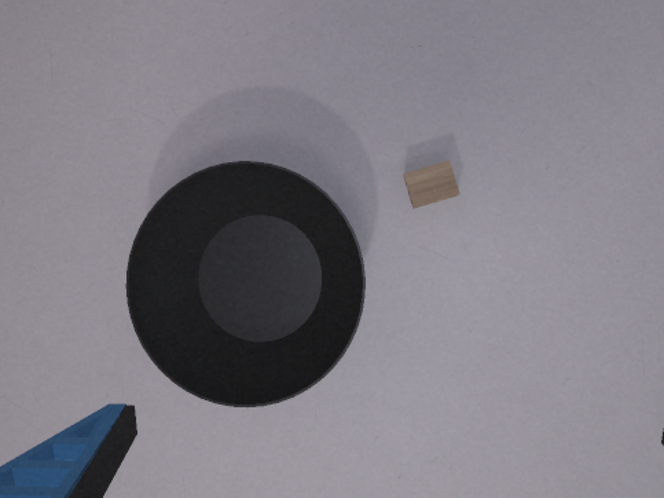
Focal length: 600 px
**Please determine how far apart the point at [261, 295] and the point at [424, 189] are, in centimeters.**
11.5 centimetres.

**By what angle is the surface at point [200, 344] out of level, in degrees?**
53°.

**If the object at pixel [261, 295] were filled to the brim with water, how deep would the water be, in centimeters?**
3.9 centimetres.

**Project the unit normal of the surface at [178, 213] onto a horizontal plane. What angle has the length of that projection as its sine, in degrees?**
57°.

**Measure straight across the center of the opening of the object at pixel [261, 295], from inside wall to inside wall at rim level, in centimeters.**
12.8 centimetres.

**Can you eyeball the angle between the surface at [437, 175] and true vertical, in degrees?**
90°.

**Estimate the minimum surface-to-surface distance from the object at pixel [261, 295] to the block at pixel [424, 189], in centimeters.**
4.3 centimetres.

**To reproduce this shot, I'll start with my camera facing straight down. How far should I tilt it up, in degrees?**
6°.

